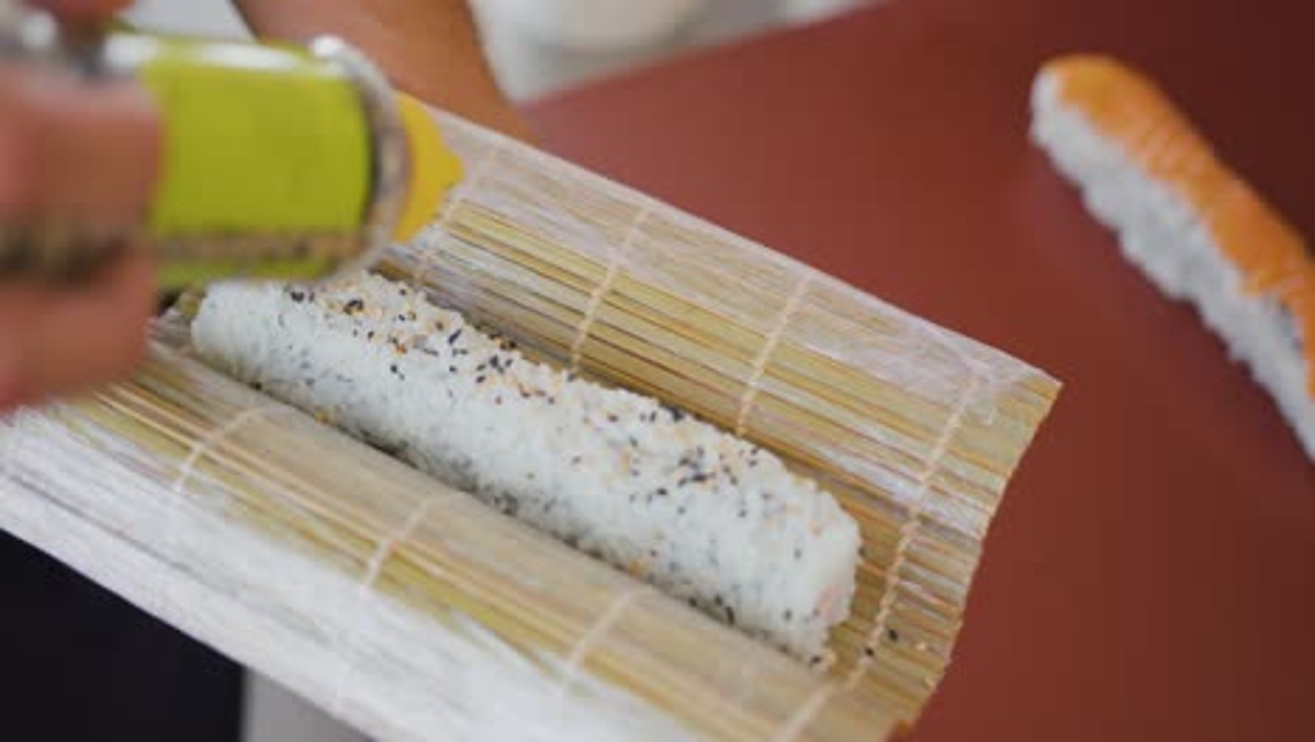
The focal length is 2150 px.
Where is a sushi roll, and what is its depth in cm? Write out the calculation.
Location: (552, 451)
Edges: (209, 293), (849, 591)
Size in the image = √((849 - 209)² + (591 - 293)²) = 706 px
Actual size ≈ 18.5 cm
Distance from the camera = focal length · actual size / size in the image = 2150 · 18.5 / 706 = 56.3 cm
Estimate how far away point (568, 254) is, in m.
0.596
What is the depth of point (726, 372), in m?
0.584
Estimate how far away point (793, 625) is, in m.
0.542
